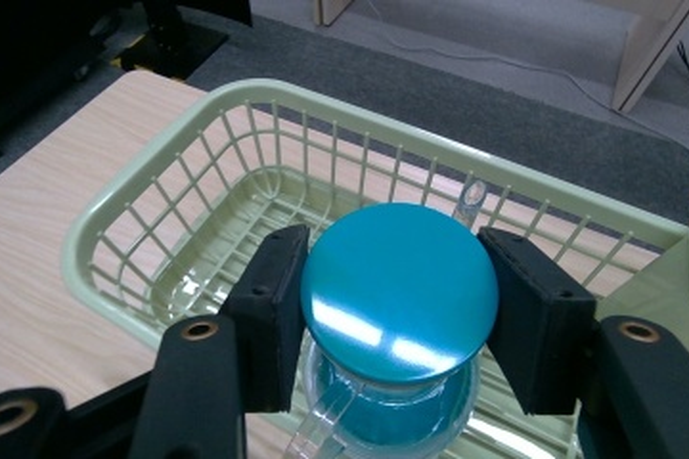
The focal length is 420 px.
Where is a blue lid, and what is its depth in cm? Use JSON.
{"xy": [397, 284], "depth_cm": 8.1}
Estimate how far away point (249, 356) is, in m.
0.073
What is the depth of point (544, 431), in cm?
32.8
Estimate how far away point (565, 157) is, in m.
1.356
